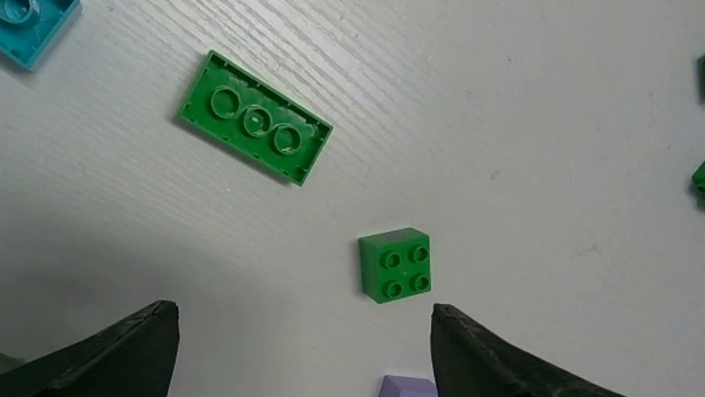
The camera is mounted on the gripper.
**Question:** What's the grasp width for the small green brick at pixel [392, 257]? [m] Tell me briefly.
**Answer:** Just about 0.035m.

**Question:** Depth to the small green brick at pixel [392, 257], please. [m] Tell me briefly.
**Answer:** Its depth is about 0.261m.

